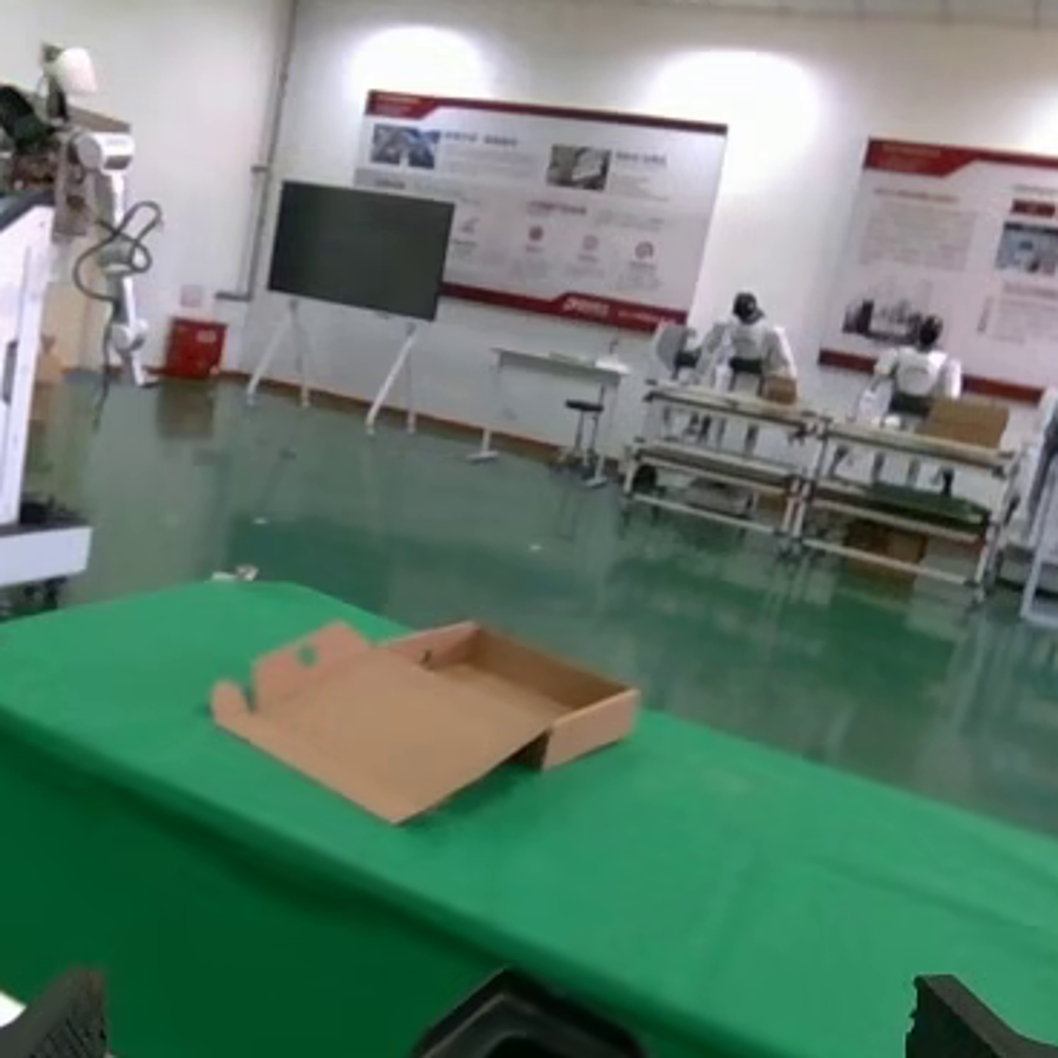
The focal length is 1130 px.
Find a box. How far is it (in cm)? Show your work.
Location: (406, 720)
Opposite edges: (219, 723), (633, 723)
Size in pixels = 633 - 219 = 414 px
Actual size ≈ 45.2 cm
Depth = focal length * actual size / size in pixels = 1130 * 45.2 / 414 = 123.4 cm
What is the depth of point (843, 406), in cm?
816.6
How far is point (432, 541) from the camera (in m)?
5.686
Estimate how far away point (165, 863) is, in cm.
96.5
